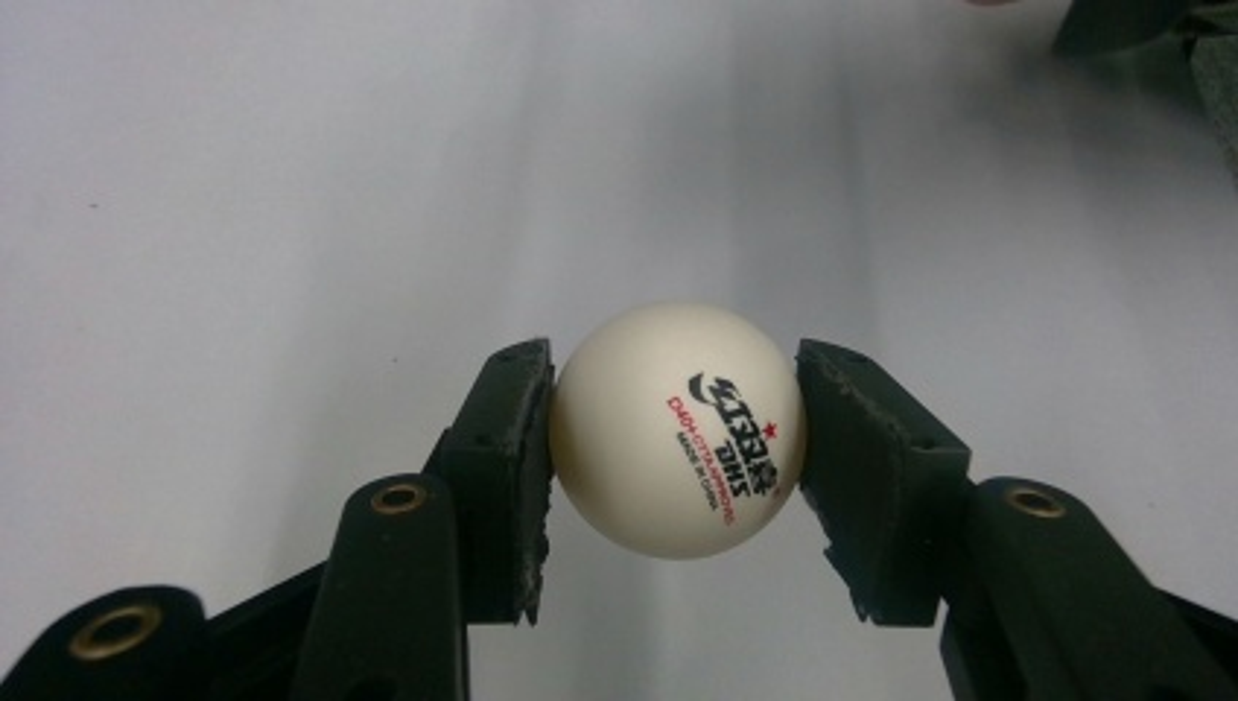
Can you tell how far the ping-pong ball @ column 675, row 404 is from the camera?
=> 0.073 metres
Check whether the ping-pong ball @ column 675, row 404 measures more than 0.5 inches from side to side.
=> Yes
